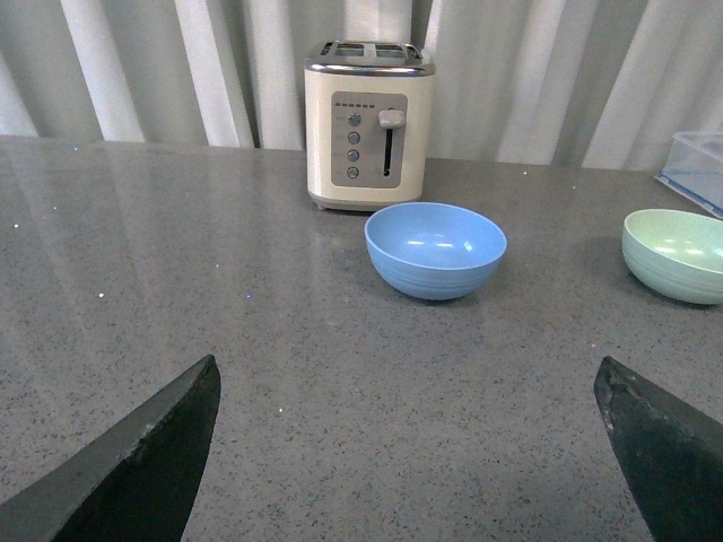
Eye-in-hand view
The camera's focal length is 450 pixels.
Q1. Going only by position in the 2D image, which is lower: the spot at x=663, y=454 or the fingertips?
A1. The spot at x=663, y=454.

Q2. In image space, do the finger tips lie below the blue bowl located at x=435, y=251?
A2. Yes.

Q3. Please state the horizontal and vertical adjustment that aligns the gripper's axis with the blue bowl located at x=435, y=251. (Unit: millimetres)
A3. Right 72 millimetres, then down 150 millimetres.

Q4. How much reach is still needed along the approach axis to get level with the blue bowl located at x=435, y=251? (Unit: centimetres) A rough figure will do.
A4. 36 centimetres.

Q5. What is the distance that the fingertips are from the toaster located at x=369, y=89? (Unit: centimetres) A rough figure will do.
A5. 45 centimetres.

